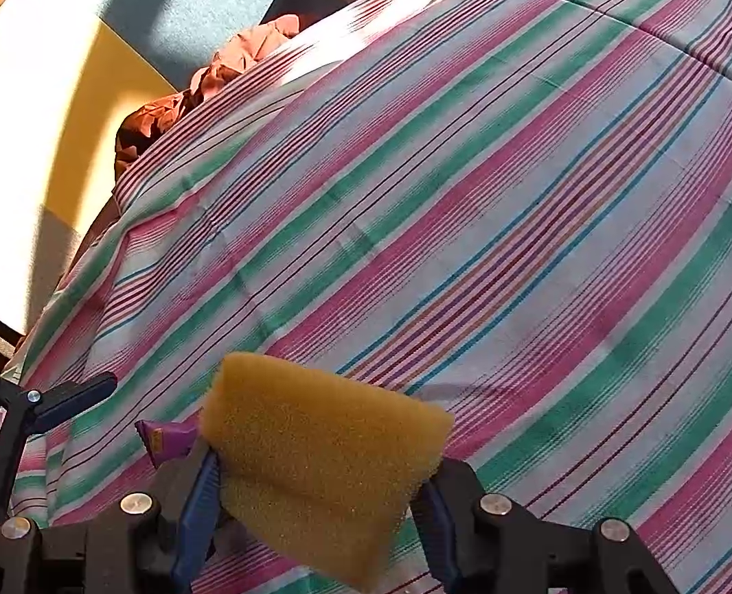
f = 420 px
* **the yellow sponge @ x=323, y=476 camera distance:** 9 centimetres.
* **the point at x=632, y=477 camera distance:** 13 centimetres.
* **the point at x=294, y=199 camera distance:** 27 centimetres.
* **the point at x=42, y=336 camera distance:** 32 centimetres.
